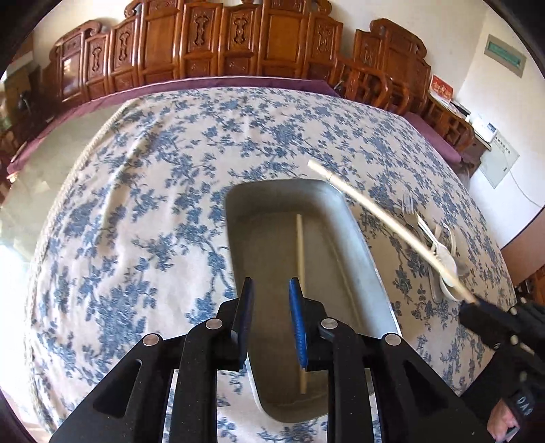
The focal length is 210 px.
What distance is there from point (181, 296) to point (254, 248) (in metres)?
0.090

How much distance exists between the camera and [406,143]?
1.505ft

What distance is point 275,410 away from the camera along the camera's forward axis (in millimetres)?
131

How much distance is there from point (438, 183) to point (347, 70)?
86.5 centimetres

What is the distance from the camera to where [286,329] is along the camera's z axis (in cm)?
17.7

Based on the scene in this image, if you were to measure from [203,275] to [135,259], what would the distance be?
0.081 m

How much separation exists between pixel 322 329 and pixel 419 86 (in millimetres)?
1808

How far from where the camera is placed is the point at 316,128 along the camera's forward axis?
0.395 metres

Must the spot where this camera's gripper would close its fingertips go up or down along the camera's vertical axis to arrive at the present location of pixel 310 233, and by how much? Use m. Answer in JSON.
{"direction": "up", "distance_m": 0.033}

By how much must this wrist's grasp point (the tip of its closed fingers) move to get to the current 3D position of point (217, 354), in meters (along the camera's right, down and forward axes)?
(-0.020, 0.011, -0.063)

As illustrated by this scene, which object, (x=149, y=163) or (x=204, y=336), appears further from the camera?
(x=149, y=163)

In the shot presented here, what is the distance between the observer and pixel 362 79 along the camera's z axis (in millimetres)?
717

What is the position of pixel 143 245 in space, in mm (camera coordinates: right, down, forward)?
(-144, 15, 202)

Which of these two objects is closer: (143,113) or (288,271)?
(288,271)

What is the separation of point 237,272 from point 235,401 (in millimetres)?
125

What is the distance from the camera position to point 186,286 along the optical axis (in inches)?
7.39

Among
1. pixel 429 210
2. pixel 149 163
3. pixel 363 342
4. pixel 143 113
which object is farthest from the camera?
pixel 143 113

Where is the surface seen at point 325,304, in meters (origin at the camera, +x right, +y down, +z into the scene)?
(0.053, 0.071, 0.195)

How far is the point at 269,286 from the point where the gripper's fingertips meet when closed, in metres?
0.070

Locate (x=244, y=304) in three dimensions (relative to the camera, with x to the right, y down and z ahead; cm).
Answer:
(-1.3, 3.5, 9.5)

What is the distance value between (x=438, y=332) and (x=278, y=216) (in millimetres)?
263

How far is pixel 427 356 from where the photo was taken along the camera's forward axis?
0.166m

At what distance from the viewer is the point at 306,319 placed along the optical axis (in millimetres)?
84

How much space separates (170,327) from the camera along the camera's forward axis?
0.162 metres

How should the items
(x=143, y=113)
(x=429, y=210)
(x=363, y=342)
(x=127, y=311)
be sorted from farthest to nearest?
1. (x=143, y=113)
2. (x=429, y=210)
3. (x=127, y=311)
4. (x=363, y=342)

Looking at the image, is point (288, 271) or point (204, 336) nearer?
point (204, 336)

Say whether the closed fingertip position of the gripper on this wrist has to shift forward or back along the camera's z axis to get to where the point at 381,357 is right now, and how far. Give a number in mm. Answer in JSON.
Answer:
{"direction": "back", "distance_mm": 73}
